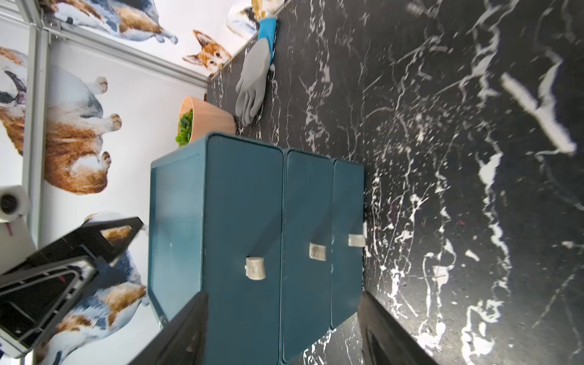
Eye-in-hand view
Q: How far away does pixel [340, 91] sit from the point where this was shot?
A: 32.2 centimeters
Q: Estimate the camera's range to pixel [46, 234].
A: 51.4 centimeters
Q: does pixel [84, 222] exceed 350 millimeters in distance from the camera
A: yes
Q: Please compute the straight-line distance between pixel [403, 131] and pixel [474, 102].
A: 6.7 centimeters
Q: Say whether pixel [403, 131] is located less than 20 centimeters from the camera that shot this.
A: no
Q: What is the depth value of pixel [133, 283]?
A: 63.6 centimeters
